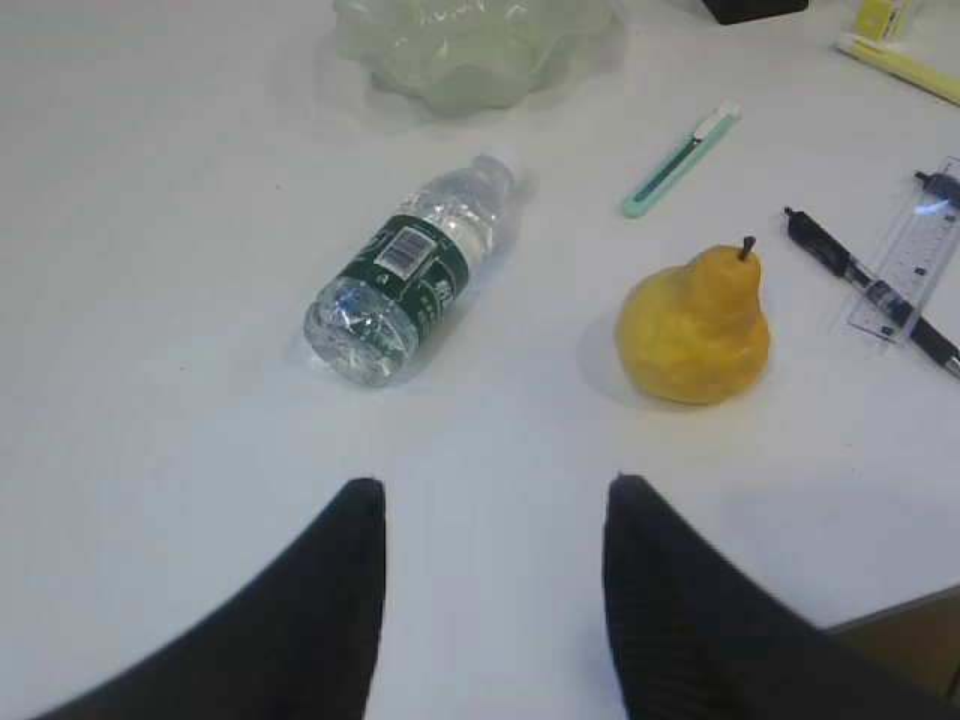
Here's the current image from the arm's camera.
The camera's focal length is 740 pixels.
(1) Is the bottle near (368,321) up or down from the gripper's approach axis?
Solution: Down.
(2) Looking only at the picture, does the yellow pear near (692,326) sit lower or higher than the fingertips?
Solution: Higher.
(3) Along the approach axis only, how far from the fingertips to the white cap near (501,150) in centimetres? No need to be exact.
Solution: 38 centimetres.
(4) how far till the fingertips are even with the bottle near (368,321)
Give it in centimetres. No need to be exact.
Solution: 26 centimetres.
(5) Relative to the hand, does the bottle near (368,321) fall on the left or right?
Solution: Left.
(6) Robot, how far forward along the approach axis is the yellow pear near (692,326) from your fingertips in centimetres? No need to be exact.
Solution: 23 centimetres.
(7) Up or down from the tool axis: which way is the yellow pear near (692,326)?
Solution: Down.
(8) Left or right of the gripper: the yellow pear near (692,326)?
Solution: Right.
